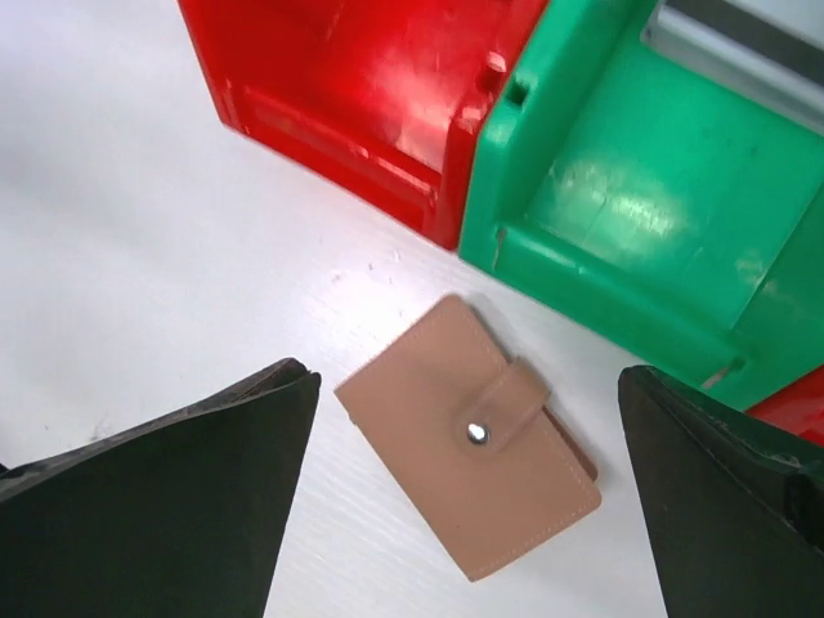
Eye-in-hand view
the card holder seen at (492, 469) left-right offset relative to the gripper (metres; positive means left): -0.010
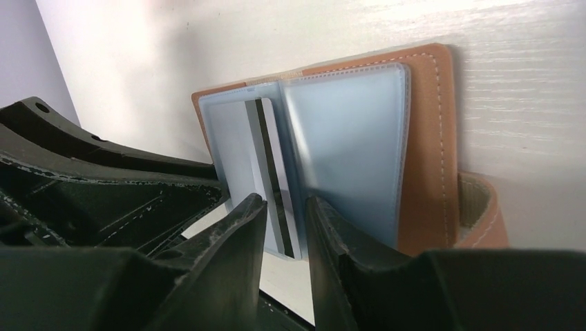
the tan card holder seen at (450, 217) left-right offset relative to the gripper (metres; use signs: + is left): -0.059
